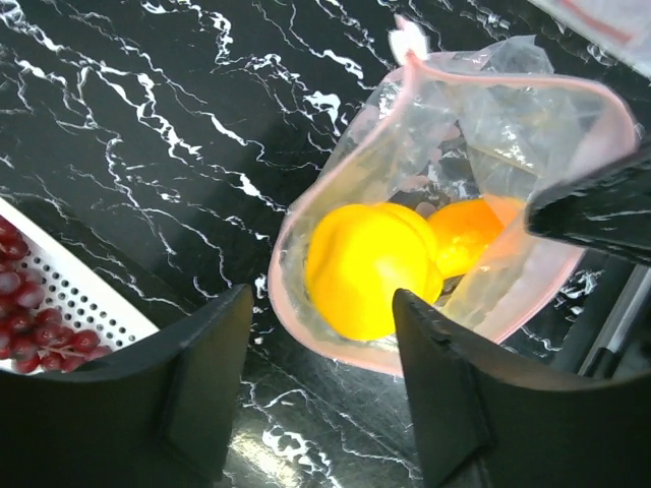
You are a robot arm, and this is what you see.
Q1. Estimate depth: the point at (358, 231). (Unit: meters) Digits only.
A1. 0.198

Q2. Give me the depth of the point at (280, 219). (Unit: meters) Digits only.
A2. 0.405

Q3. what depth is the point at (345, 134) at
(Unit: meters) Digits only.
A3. 0.404

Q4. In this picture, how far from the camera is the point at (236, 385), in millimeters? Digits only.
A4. 129

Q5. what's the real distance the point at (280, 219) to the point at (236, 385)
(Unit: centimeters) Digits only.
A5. 28.7

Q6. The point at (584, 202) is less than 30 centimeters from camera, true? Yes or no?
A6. yes

